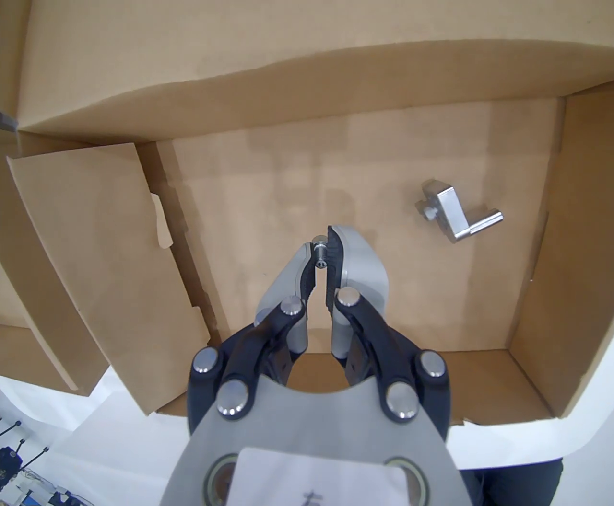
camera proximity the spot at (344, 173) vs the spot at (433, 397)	The spot at (433, 397).
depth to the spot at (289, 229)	0.172 metres.
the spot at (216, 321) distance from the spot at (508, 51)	0.258 metres.
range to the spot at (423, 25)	0.071 metres.
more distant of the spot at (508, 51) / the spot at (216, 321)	The spot at (216, 321).
